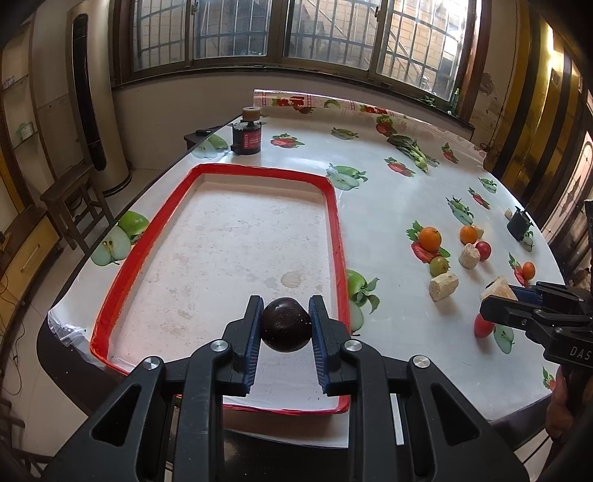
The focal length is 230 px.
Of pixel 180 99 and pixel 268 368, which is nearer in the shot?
pixel 268 368

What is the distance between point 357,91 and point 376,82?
0.540ft

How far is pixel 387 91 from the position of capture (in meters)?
1.062

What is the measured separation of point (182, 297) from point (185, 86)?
5.492 ft

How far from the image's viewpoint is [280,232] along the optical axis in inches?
10.86

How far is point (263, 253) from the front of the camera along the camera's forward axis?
0.820 feet

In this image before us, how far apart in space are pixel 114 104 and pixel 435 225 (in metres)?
2.301

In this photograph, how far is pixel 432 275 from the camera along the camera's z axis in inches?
9.98

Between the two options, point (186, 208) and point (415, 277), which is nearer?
point (415, 277)

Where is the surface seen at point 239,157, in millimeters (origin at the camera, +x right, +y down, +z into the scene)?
(-87, -166, 415)

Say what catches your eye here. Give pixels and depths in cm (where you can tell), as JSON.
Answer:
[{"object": "red-rimmed tray", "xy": [335, 223], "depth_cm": 26.3}, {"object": "dark plum", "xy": [286, 324], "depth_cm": 10.5}, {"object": "small orange fruit", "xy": [528, 270]}]

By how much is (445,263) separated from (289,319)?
0.239 metres

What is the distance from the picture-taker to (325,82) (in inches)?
44.56

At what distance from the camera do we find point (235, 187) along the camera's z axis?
1.095 ft

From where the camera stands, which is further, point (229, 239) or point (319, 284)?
point (229, 239)

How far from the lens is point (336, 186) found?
0.369 m

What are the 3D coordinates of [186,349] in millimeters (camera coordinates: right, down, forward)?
(-82, 89, 164)

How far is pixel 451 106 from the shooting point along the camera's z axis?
1024mm
